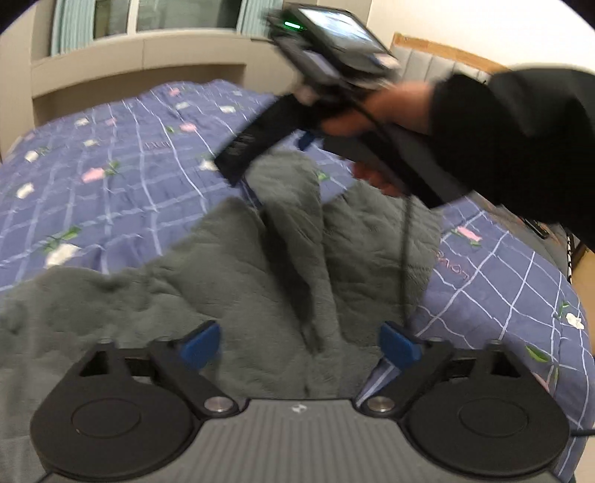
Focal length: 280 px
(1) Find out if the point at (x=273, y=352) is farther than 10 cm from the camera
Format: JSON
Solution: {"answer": true}
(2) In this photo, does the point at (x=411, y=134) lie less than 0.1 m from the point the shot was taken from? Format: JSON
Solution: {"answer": false}
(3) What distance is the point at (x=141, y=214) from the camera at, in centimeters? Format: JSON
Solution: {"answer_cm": 29.9}
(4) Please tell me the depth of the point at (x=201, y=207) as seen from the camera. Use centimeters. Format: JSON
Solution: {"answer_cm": 33.0}
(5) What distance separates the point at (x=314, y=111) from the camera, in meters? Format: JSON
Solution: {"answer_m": 0.177}
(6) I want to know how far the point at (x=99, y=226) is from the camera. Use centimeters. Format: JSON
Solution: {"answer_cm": 26.6}
